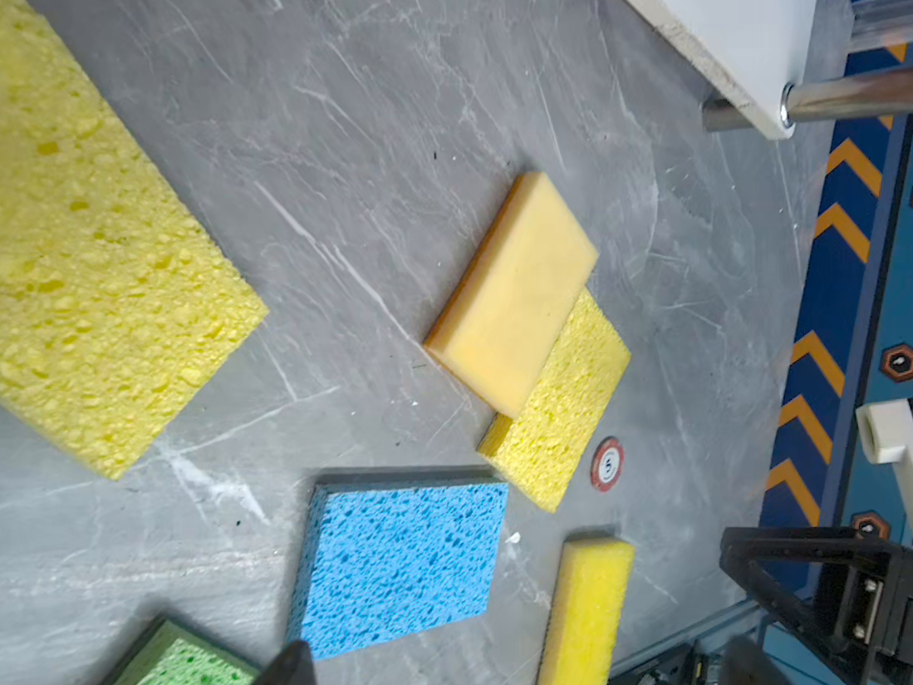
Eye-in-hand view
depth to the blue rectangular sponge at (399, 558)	0.287 meters.
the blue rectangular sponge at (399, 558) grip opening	0.079 meters.
